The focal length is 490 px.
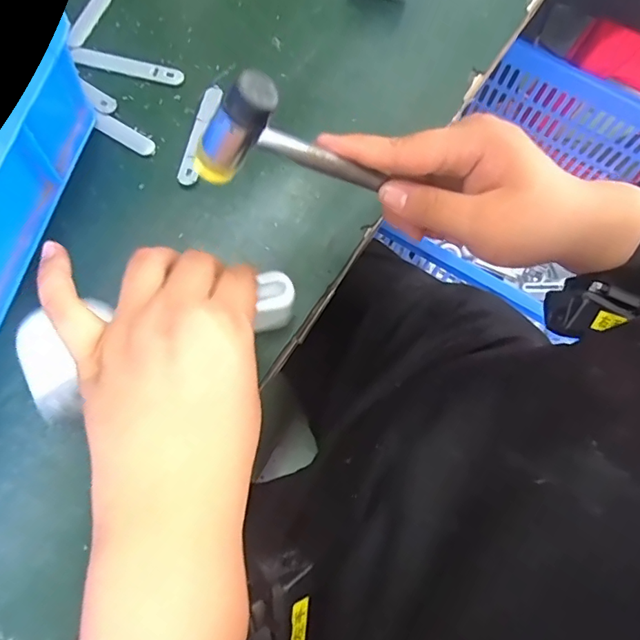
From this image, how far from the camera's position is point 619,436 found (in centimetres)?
22.6

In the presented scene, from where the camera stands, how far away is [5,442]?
315 mm

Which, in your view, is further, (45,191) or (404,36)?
(404,36)

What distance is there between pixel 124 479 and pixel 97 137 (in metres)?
0.29

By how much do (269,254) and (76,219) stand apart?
0.15 meters

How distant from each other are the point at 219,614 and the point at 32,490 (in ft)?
0.55

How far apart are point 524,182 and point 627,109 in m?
0.81

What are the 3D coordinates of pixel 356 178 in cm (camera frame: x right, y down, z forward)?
(2.1, -8.2, 28.7)

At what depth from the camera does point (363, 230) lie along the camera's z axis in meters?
0.38

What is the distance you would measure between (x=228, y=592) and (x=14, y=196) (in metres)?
0.29

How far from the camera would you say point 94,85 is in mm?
399

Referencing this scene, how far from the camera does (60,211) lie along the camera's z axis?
0.37 meters

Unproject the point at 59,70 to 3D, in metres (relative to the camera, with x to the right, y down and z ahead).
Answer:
(-0.182, -0.175, 0.344)

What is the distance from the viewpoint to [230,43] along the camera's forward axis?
1.403 feet

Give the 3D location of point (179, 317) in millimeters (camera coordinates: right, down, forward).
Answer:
(-67, -1, 234)

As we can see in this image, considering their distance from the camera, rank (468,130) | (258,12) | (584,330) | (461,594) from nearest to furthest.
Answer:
(461,594), (468,130), (584,330), (258,12)

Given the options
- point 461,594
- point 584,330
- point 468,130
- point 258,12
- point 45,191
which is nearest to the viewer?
point 461,594

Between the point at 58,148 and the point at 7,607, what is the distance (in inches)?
11.81

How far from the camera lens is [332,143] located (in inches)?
10.93

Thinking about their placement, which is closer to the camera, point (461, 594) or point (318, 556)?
point (461, 594)

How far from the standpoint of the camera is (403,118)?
1.399 feet

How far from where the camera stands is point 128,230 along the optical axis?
1.207 feet

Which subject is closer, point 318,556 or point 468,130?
point 468,130
